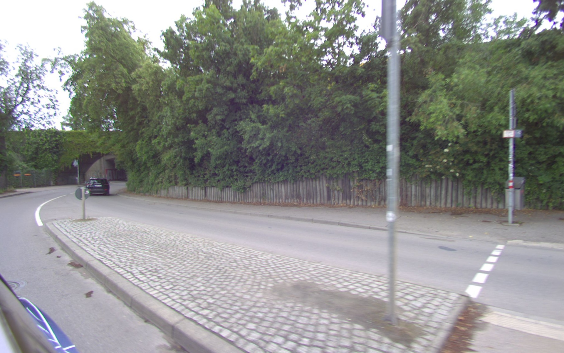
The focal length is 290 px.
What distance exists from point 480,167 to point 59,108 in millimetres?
34960

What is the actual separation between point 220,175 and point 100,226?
899cm

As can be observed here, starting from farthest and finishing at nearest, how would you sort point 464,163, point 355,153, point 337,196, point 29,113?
point 29,113
point 337,196
point 355,153
point 464,163

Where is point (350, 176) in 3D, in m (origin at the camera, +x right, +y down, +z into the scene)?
(2.96, 0.03, 12.00)

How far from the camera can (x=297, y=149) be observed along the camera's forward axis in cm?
1222

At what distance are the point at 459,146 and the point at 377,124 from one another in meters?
2.68

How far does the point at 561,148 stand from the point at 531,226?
301cm

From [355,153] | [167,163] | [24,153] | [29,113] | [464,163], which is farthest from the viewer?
[24,153]

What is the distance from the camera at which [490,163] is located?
990cm

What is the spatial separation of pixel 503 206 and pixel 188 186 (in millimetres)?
15652

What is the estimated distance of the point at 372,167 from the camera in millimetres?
11206

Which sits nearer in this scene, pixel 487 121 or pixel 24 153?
pixel 487 121

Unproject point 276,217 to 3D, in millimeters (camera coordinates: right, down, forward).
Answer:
(-50, 1531, 10922)

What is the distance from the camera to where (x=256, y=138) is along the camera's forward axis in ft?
42.1

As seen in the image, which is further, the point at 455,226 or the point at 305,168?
the point at 305,168

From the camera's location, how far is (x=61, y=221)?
9114 millimetres

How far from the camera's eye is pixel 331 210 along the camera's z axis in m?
11.0

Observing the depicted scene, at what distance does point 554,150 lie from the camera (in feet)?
29.3

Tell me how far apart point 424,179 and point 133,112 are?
2096 centimetres

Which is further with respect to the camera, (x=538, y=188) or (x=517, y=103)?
(x=538, y=188)

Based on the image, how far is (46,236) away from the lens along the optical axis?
24.2 ft

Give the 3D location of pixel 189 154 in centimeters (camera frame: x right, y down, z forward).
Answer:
(-514, -119, 1698)

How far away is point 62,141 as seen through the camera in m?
43.3
